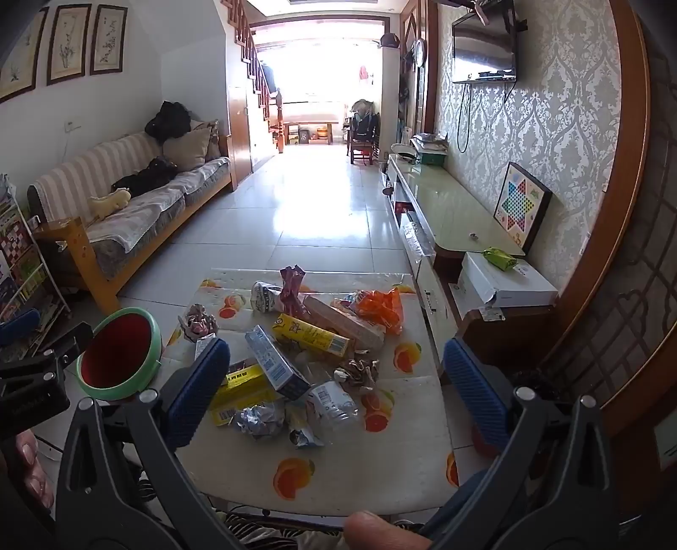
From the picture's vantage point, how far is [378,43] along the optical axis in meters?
2.382

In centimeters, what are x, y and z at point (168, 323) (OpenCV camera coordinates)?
(-79.7, 27.8, 102.9)

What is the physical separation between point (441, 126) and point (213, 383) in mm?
2231

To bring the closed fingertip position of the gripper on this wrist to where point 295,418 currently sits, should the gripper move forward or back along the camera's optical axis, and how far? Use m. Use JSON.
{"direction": "forward", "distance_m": 0.196}

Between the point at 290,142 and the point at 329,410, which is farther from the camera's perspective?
the point at 290,142

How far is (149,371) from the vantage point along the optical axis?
14.28 inches

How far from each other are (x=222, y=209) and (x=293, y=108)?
10.497ft

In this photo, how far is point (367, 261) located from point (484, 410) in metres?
1.418

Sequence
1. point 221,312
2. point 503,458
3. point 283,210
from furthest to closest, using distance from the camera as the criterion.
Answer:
point 283,210 > point 221,312 > point 503,458

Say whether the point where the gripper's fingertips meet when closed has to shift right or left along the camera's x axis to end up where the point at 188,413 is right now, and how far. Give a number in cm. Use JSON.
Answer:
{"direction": "left", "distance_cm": 5.5}

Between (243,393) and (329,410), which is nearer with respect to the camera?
(329,410)

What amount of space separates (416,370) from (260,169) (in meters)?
3.257

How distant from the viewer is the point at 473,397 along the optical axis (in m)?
0.084

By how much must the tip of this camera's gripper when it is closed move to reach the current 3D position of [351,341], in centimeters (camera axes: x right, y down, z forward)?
(2.5, 9.8, 31.7)

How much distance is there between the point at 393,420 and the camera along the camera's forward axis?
1.141ft

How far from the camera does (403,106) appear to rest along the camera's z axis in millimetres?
2790

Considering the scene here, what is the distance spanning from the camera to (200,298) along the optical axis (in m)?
0.566

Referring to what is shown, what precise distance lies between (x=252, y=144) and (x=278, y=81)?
6.014 feet

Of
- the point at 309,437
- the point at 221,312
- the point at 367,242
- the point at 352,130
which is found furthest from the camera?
the point at 352,130

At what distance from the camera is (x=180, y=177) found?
5.468 feet

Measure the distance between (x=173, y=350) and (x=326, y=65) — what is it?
463.9 cm

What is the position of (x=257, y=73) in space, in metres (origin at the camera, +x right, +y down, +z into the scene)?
(-1.041, -2.528, 2.642)

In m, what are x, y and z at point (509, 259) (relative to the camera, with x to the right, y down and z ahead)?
(0.573, -0.019, 0.728)

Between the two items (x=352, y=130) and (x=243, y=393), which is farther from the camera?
(x=352, y=130)

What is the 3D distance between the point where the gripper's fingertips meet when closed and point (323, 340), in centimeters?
29.6

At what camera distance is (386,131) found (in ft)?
9.907

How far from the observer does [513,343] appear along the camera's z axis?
0.672 metres
